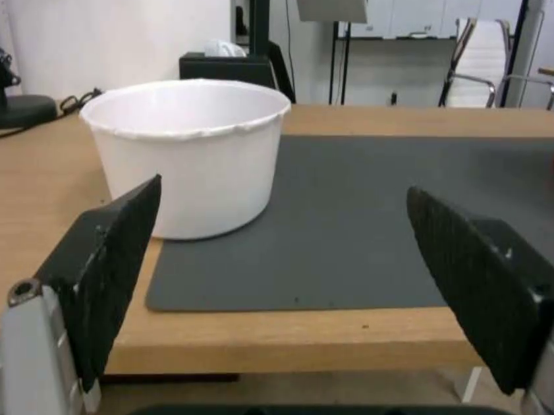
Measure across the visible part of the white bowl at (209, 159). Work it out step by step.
True size ≈ 17.3 cm
Edges: (101, 159), (275, 159)
Size in the image = 275 - 101 = 174 px
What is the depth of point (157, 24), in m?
0.785
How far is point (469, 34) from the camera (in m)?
2.307
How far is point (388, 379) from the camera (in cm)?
117.4
